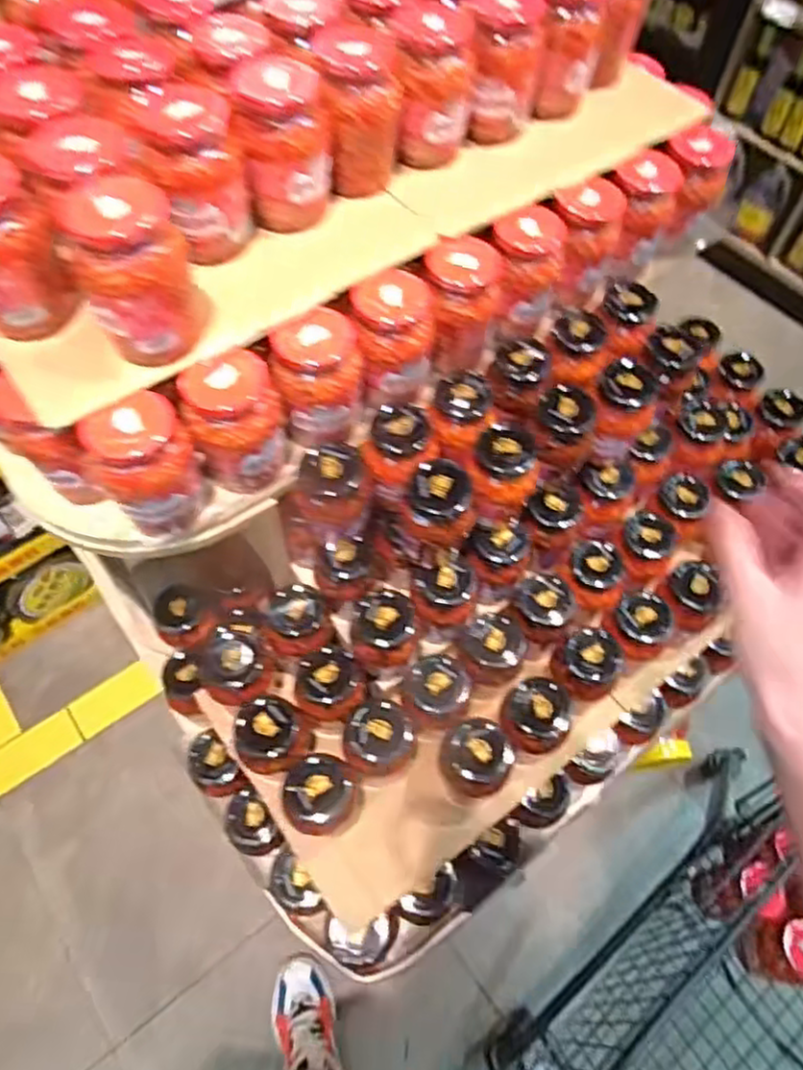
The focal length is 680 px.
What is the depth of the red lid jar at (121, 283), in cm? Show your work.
Opposite edges: (91, 180), (170, 364)
Physical size: about 15.0 cm
Size in pixels = sqrt((170 - 91)^2 + (364 - 180)^2) = 200 px
Distance = focal length * physical size / size in pixels = 680 * 15.0 / 200 = 51.0 cm
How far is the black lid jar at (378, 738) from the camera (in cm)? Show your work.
Opposite edges: (378, 698), (378, 778)
Physical size: about 7.8 cm
Size in pixels = 778 - 698 = 80 px
Distance = focal length * physical size / size in pixels = 680 * 7.8 / 80 = 66.3 cm
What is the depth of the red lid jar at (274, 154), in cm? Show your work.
Opposite edges: (267, 54), (303, 231)
Physical size: about 15.8 cm
Size in pixels = sqrt((303 - 267)^2 + (231 - 54)^2) = 181 px
Distance = focal length * physical size / size in pixels = 680 * 15.8 / 181 = 59.4 cm
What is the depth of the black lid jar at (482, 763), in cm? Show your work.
Opposite edges: (477, 717), (477, 798)
Physical size: about 7.7 cm
Size in pixels = 798 - 717 = 81 px
Distance = focal length * physical size / size in pixels = 680 * 7.7 / 81 = 64.6 cm
